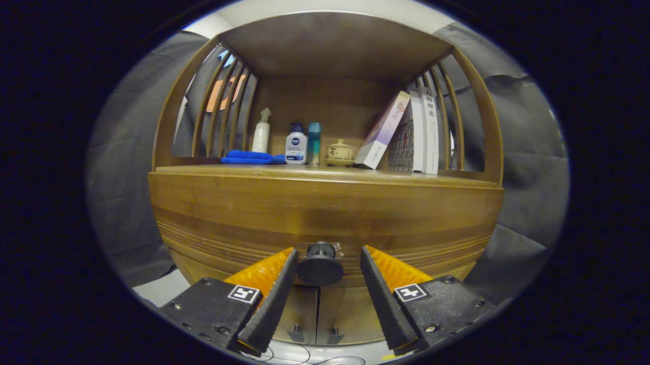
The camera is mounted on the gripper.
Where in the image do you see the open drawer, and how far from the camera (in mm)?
not in the image

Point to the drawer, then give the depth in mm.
325,218, 147 mm

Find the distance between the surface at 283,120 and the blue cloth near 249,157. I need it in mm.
211 mm

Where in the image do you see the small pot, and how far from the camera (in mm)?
339,151, 415 mm

